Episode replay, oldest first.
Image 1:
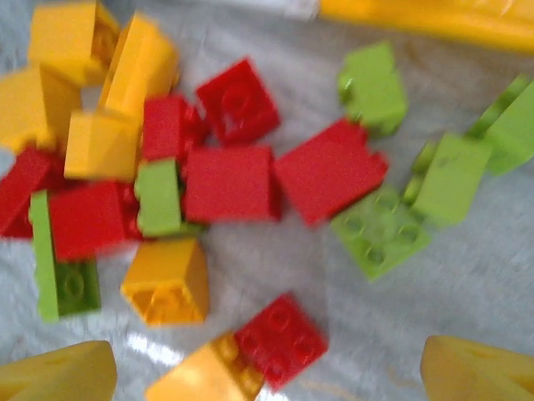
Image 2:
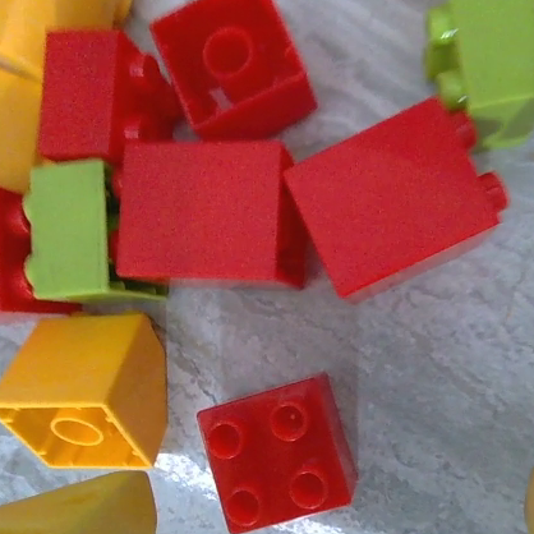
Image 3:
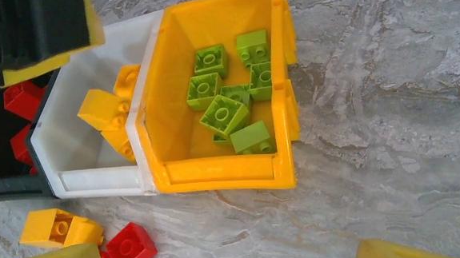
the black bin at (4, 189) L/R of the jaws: left
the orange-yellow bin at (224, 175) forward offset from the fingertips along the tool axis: 14 centimeters
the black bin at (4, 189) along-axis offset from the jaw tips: 22 centimeters
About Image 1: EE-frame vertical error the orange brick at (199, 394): 6 centimeters down
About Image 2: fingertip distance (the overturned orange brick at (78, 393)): 7 centimeters
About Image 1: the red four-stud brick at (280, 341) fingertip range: 7 centimeters
